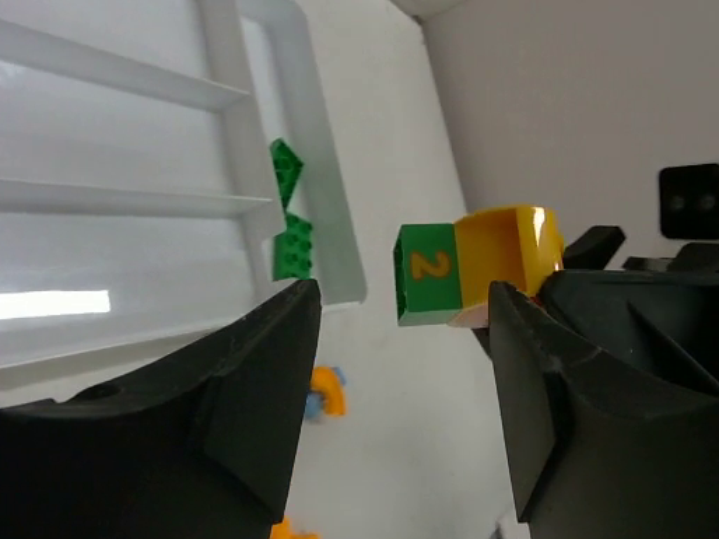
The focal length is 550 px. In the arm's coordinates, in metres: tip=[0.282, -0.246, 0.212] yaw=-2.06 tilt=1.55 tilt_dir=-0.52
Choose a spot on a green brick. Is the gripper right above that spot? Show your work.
Green brick: pixel (424, 258)
Spot straight below the gripper: (6, 417)
Gap right in the picture ≈ 0.029 m
Gap up in the picture ≈ 0.033 m
Picture right, in the arm's axes = (cos(yaw), sin(yaw)) = (cos(-2.06), sin(-2.06)) = (-0.470, -0.883)
Picture up, in the arm's axes = (-sin(yaw), cos(yaw)) = (0.883, -0.470)
Move = gap right × picture right + gap up × picture up = 0.029 × (-0.470, -0.883) + 0.033 × (0.883, -0.470) = (0.016, -0.041) m
Target = tip + move = (0.282, -0.246) + (0.016, -0.041) = (0.298, -0.287) m
Length of the move = √(0.016² + (-0.041)²) = 0.044 m
Lined up (within 0.02 m)? 0.044 ≥ 0.02, so no
